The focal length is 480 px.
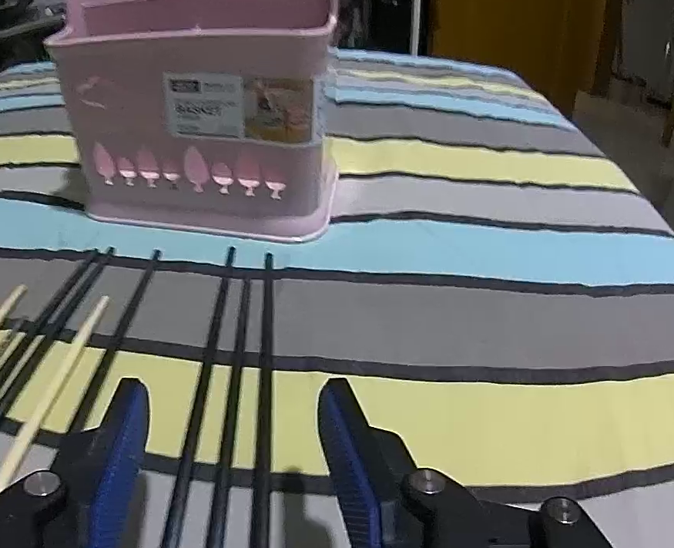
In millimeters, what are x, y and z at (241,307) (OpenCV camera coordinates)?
(-43, 15, 210)

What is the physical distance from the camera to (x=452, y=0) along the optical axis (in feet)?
4.564

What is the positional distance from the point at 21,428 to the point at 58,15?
4.043 ft

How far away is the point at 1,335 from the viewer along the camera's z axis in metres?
0.180

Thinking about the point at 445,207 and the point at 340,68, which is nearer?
the point at 445,207

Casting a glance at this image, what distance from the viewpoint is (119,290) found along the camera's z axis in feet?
0.688

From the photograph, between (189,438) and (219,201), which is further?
(219,201)

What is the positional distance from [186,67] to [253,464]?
0.552ft

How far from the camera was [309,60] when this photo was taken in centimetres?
19.0

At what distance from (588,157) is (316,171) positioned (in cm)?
24.6

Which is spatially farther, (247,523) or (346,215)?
(346,215)

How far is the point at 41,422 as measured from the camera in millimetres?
153

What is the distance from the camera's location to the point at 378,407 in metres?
0.177

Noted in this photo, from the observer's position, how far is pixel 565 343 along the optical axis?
203 mm

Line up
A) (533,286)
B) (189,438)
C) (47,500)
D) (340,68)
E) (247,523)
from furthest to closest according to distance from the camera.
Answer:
1. (340,68)
2. (533,286)
3. (189,438)
4. (247,523)
5. (47,500)

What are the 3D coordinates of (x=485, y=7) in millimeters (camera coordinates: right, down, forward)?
(578, -922, 1445)

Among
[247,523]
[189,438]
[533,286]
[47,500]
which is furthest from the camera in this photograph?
[533,286]

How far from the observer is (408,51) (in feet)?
4.861

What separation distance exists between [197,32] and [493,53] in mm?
1703

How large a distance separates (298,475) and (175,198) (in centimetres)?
16.0

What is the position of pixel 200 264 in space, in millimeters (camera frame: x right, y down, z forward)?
(-67, -5, 228)

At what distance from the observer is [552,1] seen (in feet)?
4.943

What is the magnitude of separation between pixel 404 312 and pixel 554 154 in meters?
0.222
